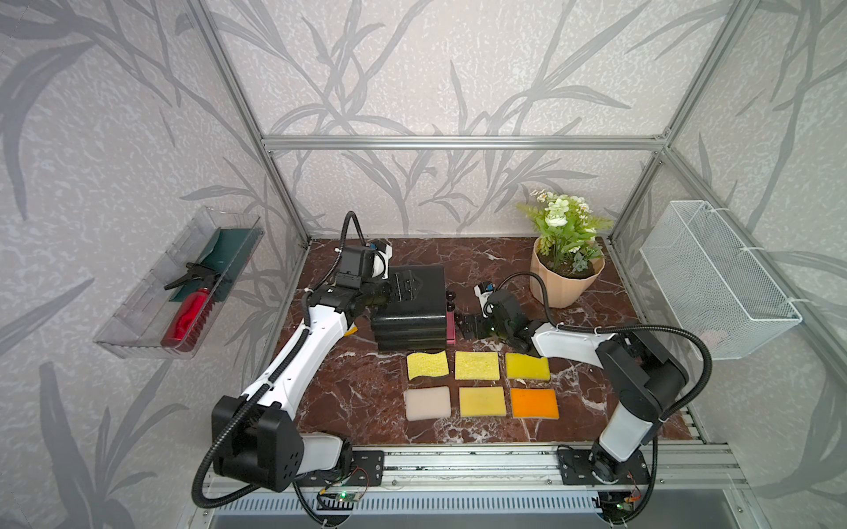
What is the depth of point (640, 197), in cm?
109.2
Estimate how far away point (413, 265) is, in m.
1.147
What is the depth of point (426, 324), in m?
0.810
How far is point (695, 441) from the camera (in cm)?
81.1
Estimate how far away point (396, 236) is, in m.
1.253
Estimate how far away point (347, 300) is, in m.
0.563
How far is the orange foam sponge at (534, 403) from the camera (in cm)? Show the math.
Actual span ≈ 11.8 cm
Opposite edges: (511, 403), (557, 403)
Apparent span = 557 − 511 = 46 px
Focal length ≈ 320 px
Distance = focal length × actual span ÷ apparent span = 320 × 11.8 ÷ 46 = 82.1 cm
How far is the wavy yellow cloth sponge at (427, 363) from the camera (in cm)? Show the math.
Actual span ≈ 11.1 cm
Opposite edges: (407, 366), (447, 360)
Apparent span = √((447 − 407)² + (366 − 360)²) = 40 px
Distance = focal length × actual span ÷ apparent span = 320 × 11.1 ÷ 40 = 88.8 cm
